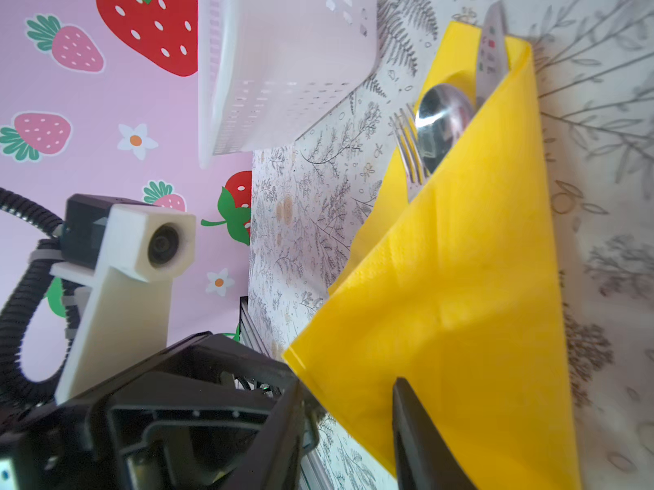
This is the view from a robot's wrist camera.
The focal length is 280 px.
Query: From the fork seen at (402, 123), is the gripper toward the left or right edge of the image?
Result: left
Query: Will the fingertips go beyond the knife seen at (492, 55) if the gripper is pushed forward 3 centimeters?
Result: no
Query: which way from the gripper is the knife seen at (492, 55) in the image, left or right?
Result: right
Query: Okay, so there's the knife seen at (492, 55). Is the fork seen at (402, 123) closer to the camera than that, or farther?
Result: farther
